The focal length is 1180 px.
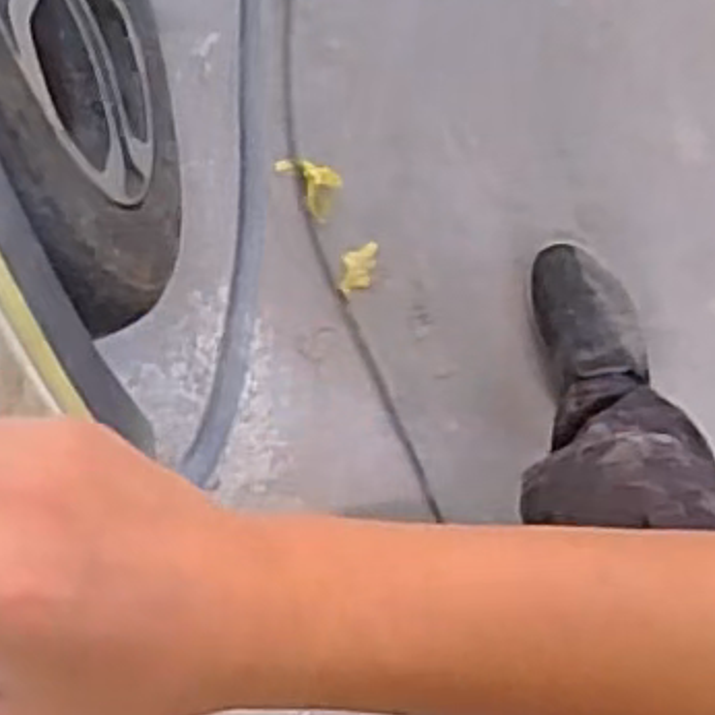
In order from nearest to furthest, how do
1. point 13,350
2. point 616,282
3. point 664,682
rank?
point 664,682, point 13,350, point 616,282

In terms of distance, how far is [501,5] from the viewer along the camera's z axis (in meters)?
1.186

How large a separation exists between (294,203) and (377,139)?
0.371ft

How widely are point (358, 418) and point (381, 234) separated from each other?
0.192 meters

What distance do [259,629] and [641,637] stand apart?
0.356ft

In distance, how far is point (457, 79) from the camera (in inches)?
47.21

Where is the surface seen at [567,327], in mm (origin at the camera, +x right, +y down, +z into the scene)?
(208, -30, 1165)

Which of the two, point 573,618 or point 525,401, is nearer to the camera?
point 573,618

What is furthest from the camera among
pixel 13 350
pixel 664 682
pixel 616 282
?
pixel 616 282

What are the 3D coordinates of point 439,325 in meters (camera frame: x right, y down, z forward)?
(0.084, -0.033, 1.218)

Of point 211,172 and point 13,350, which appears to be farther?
point 211,172

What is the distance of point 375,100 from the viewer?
3.948 ft

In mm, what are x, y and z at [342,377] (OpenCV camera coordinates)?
(-16, 20, 1213)

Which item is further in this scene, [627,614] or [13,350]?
[13,350]

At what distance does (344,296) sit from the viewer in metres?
1.208

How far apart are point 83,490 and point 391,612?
0.094m

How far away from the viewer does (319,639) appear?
0.343 meters

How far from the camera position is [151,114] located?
104.5 cm

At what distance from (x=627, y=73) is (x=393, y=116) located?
9.41 inches

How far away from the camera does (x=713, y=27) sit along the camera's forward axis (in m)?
1.173

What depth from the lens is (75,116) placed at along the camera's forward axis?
0.872m

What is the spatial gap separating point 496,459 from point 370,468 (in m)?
0.132

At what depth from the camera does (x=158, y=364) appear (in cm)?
120.4
